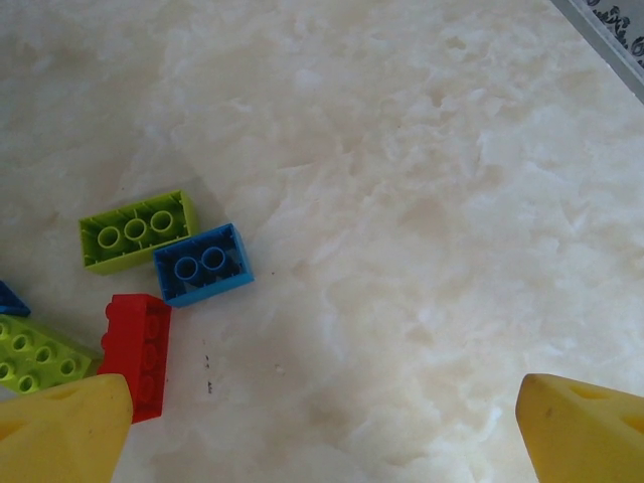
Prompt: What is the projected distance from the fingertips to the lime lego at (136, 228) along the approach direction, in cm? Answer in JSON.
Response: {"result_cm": 14.7}

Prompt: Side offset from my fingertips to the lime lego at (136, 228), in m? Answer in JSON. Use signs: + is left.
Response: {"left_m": 0.111}

